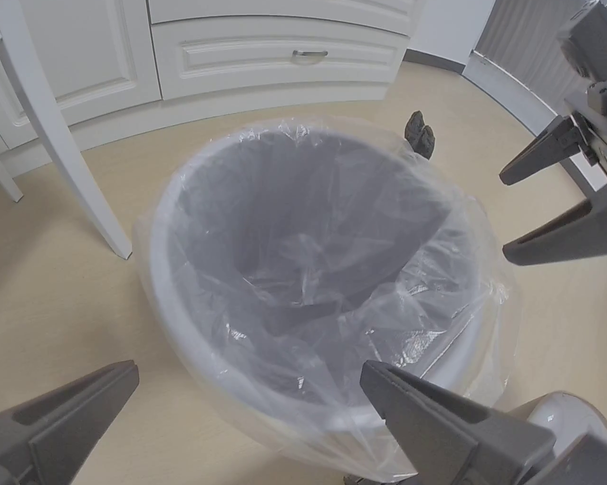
Question: Identify whichever of the spot at pixel 350,76 and the spot at pixel 93,114 lies farther from the camera.
Answer: spot at pixel 350,76

Question: Identify whichever of the spot at pixel 339,65 and the spot at pixel 425,102 lies farther from the camera.
Answer: spot at pixel 425,102

Question: Identify whichever of the spot at pixel 139,309 and the spot at pixel 346,115 lies farther from the camera.
Answer: spot at pixel 346,115

Question: Let me check the distance from the spot at pixel 350,76 to the spot at pixel 339,65. (Unit: inches) Leave out the unit.
Answer: 3

